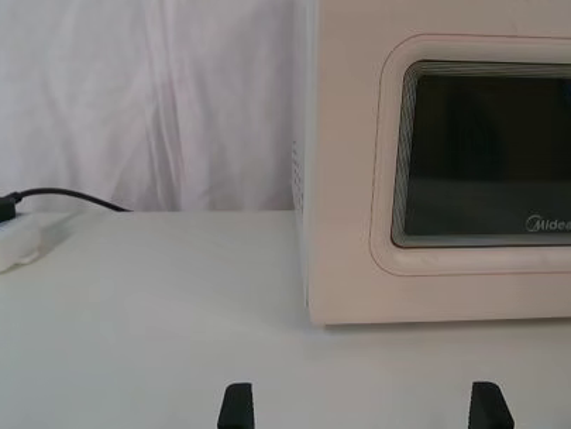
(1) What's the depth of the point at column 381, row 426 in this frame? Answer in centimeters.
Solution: 32.4
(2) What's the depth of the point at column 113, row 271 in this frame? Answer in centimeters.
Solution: 50.9
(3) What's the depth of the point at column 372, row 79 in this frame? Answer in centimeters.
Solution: 32.6
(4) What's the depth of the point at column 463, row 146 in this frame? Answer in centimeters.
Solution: 35.1
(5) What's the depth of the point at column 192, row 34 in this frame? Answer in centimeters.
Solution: 63.5
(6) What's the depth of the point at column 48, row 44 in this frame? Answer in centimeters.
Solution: 63.3
